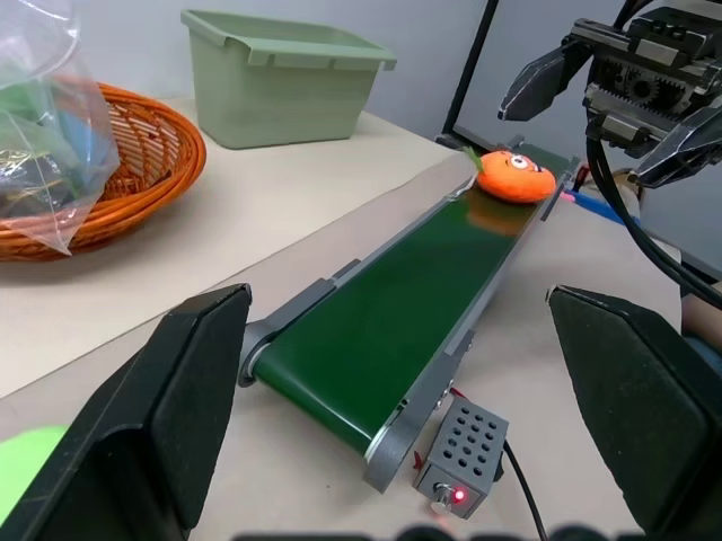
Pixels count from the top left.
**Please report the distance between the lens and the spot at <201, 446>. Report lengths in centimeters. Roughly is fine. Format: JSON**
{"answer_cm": 7}

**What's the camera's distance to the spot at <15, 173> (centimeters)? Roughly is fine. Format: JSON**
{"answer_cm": 29}

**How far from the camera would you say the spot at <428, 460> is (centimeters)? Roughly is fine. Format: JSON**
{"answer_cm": 25}

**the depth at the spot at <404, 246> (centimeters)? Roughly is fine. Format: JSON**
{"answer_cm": 35}

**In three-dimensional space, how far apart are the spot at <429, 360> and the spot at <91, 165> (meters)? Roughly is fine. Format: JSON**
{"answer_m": 0.27}

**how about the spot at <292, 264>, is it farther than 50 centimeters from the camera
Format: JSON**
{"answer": false}

